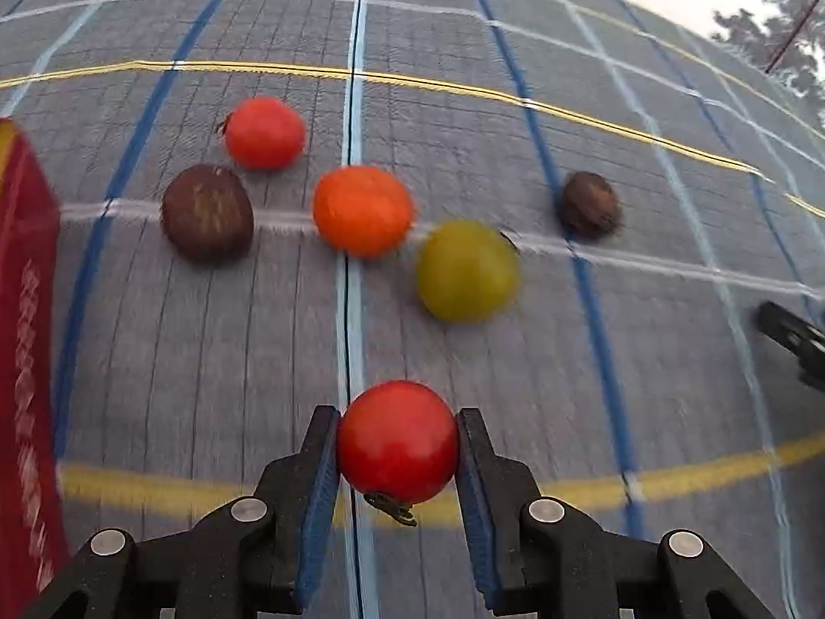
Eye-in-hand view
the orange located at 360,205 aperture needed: 4 cm
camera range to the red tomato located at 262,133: 18 cm
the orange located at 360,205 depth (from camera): 16 cm
